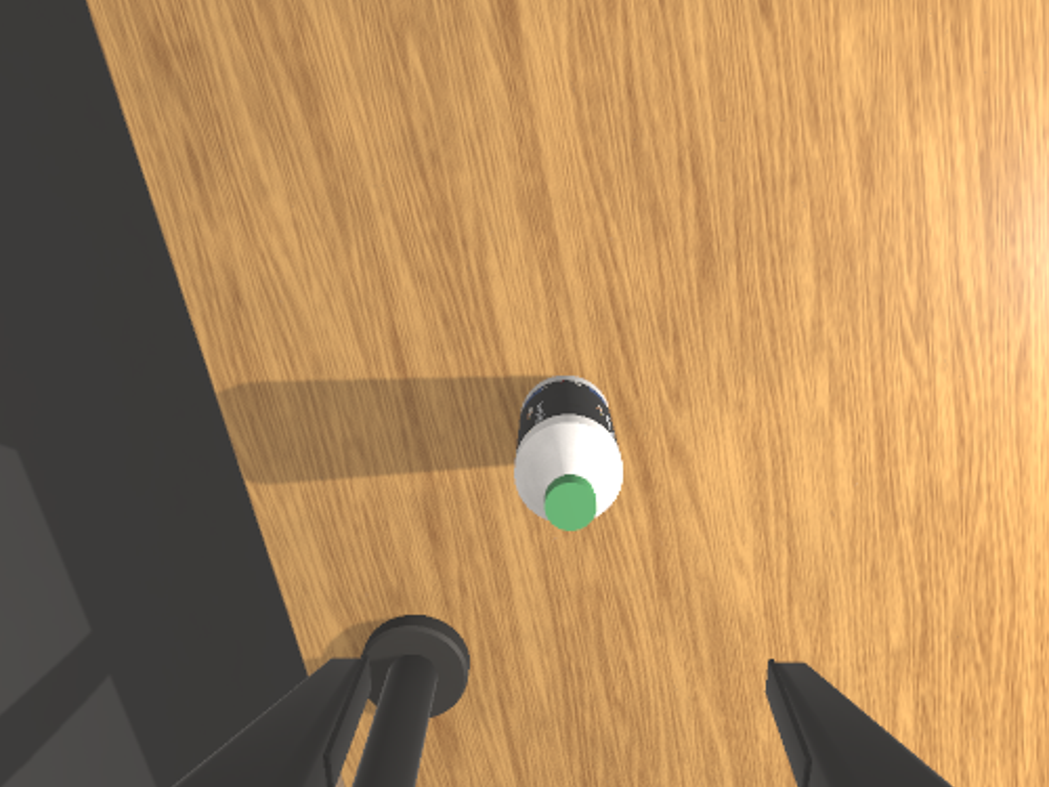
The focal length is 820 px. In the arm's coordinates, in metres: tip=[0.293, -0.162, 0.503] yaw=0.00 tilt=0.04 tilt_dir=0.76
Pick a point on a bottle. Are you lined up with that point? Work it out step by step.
Bottle: pixel (567, 452)
Spot straight below the gripper: (553, 292)
Gap right in the image: about 0.008 m
Gap up in the image: about -0.075 m
Image right, in the arm's axes = (cos(yaw), sin(yaw)) = (cos(0.00), sin(0.00)) = (1.000, 0.000)
Image up, in the arm's axes = (-sin(yaw), cos(yaw)) = (0.000, 1.000)
Move = gap right * image right + gap up * image up = 0.008 * (1.000, 0.000) + (-0.075) * (0.000, 1.000) = (0.008, -0.075) m
Target = tip + move = (0.293, -0.162) + (0.008, -0.075) = (0.301, -0.237) m
Distance to move = sqrt(0.008^2 + (-0.075)^2) = 0.075 m
Lined up (within 0.02 m)? 0.075 >= 0.02, so no
